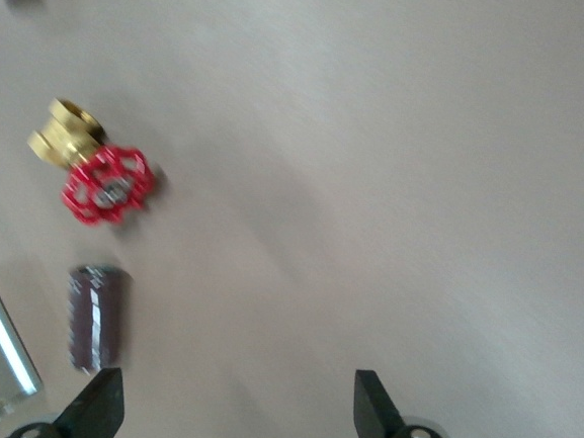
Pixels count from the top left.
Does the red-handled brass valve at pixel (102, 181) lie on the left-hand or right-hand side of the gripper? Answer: left
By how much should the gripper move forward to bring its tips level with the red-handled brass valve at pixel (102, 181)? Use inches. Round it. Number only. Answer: 2
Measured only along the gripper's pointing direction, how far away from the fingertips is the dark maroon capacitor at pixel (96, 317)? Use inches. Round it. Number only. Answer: 3
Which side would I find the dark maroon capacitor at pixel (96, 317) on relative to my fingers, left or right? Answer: left
